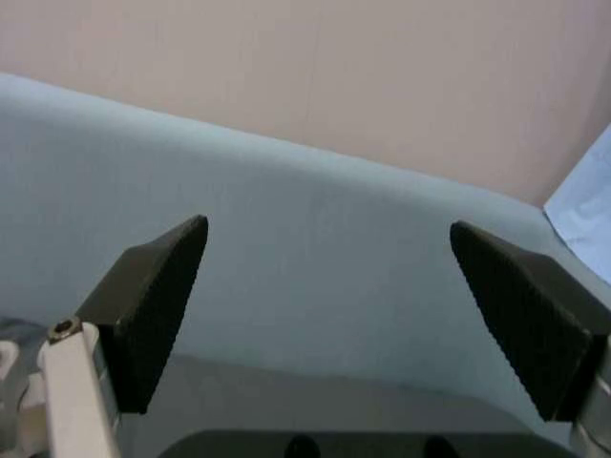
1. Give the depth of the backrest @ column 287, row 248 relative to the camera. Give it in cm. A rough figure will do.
35 centimetres
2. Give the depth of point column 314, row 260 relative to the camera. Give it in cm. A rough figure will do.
35 centimetres
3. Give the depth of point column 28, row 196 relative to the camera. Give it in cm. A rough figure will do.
32 centimetres
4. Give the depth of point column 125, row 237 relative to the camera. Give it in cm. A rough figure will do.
33 centimetres
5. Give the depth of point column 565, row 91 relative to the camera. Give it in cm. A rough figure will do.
45 centimetres
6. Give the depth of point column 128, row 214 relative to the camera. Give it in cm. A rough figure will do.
33 centimetres
